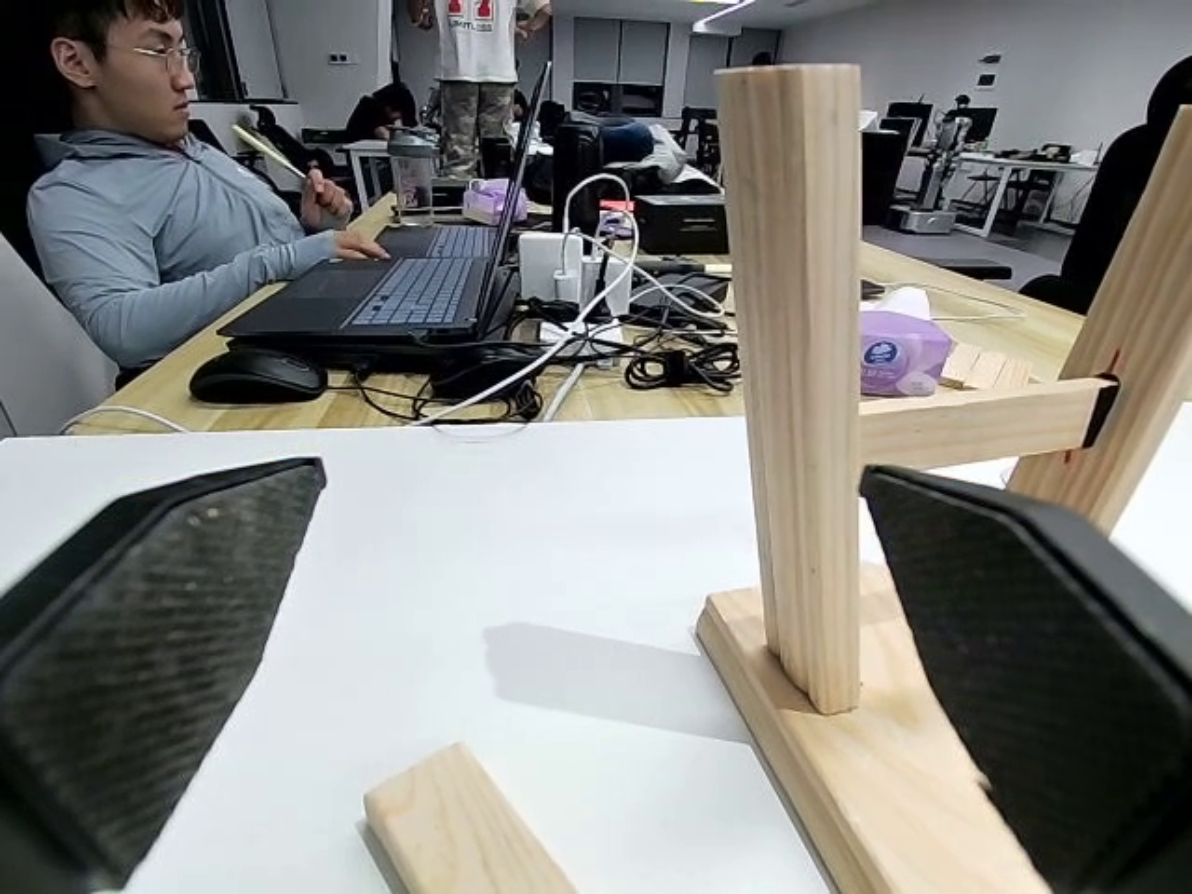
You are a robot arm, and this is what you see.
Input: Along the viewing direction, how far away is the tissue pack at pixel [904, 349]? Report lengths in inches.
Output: 20.8 in
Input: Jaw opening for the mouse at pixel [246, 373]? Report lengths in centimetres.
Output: 5.0 cm
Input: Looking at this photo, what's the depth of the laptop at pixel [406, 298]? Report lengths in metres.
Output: 0.695 m
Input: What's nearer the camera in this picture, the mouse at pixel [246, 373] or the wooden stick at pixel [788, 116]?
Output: the wooden stick
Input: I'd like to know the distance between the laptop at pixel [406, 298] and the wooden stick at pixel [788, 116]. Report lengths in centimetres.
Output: 63.3 cm
